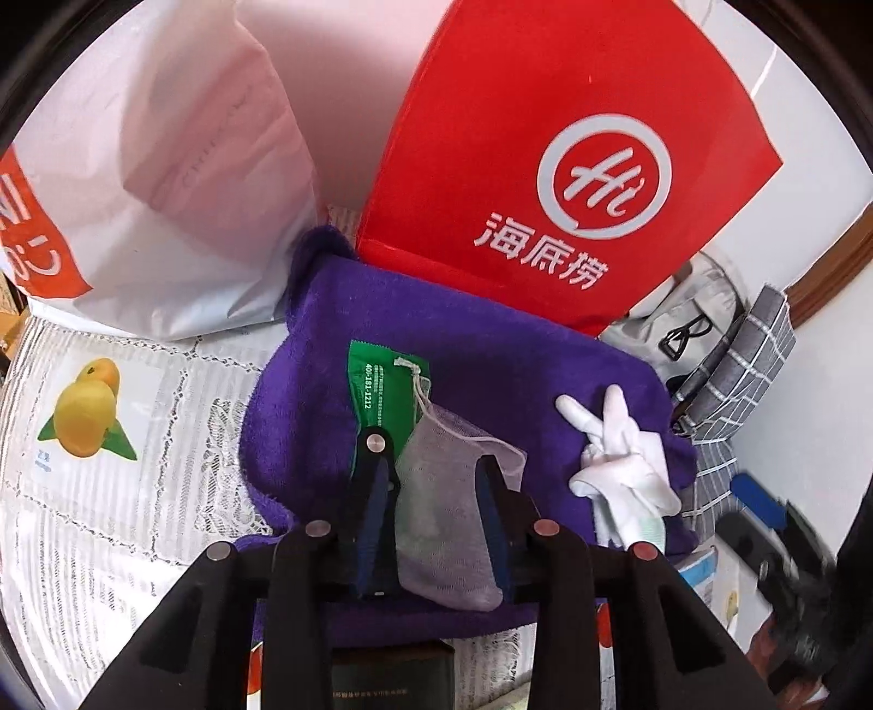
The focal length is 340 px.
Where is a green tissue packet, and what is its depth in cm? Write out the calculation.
Position in the image: (383, 390)
Edges: (351, 390), (420, 410)
Size in the image = sqrt((420 - 351)^2 + (410 - 390)^2) = 72 px
Actual size ≈ 4.2 cm
Depth = focal length * actual size / size in the image = 340 * 4.2 / 72 = 19.8 cm
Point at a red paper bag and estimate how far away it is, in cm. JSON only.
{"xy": [571, 146], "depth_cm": 12.6}
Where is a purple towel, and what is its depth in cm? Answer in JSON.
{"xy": [501, 366], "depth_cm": 24.1}
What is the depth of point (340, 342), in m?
0.189
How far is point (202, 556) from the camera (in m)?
0.062
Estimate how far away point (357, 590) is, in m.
0.065
